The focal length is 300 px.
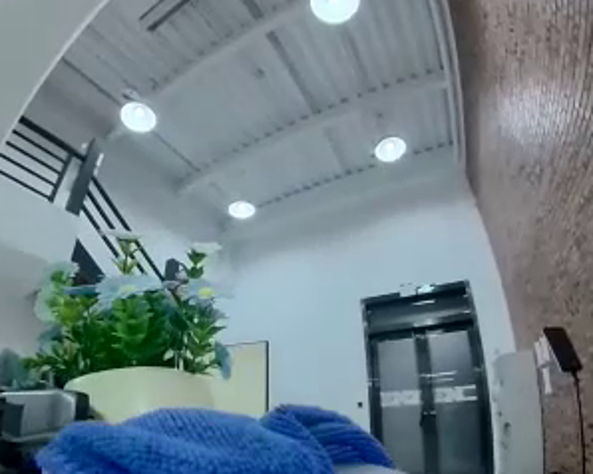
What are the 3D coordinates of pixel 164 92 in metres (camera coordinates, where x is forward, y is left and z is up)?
(4.668, 2.100, 2.488)

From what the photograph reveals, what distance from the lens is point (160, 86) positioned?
474.3 centimetres

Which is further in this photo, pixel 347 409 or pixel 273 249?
pixel 273 249

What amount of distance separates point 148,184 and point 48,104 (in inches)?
93.60

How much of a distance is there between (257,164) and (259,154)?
56.5cm

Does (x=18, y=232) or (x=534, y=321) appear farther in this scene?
(x=534, y=321)

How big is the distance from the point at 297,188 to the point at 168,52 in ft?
12.861

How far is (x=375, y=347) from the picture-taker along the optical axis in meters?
5.182

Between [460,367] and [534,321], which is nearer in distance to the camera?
[534,321]

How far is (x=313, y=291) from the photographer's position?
6.090 metres

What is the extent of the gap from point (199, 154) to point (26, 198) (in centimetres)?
404.1

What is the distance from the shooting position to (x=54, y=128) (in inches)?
161.45

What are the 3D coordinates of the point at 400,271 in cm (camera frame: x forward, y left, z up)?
(556.7, -196.2, -60.3)

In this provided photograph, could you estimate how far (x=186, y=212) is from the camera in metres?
6.538

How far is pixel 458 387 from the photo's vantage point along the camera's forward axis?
4298mm

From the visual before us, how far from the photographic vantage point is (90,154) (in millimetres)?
3297

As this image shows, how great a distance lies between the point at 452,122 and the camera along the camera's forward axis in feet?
17.106
